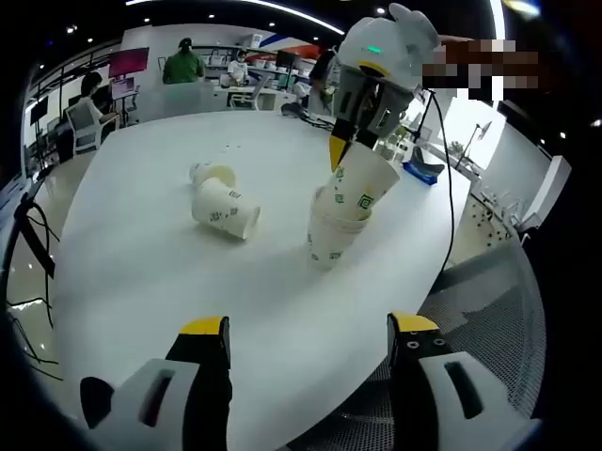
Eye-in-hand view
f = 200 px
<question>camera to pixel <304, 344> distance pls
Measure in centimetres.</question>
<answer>19.1 cm</answer>
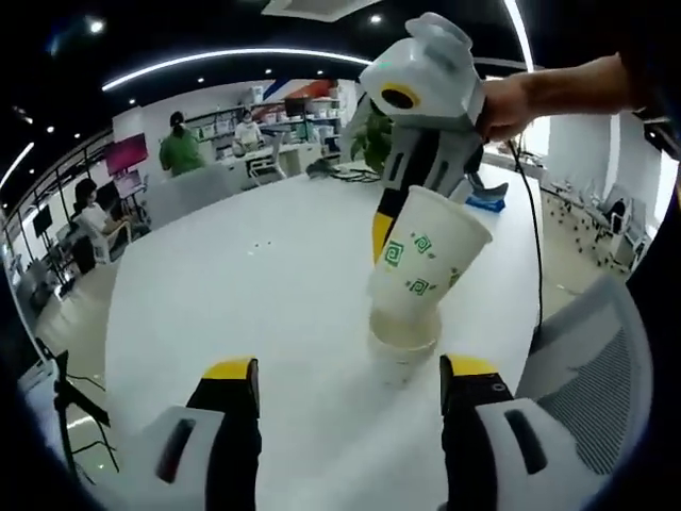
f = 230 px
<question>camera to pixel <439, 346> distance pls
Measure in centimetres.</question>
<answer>28.4 cm</answer>
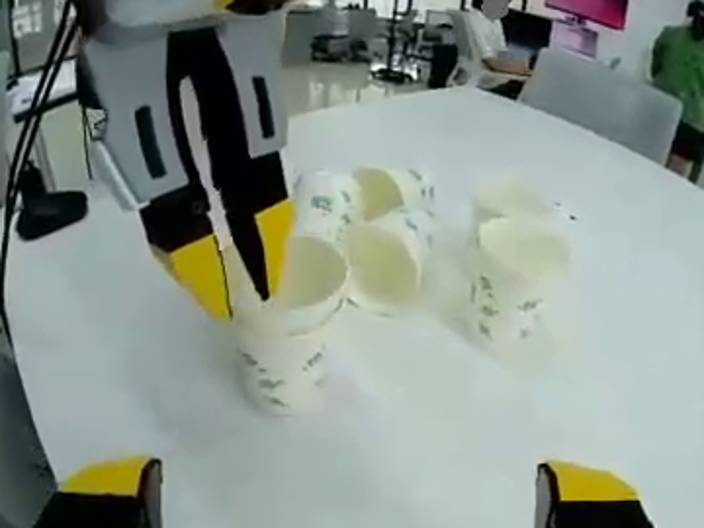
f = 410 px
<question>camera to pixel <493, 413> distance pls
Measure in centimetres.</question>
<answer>25.6 cm</answer>
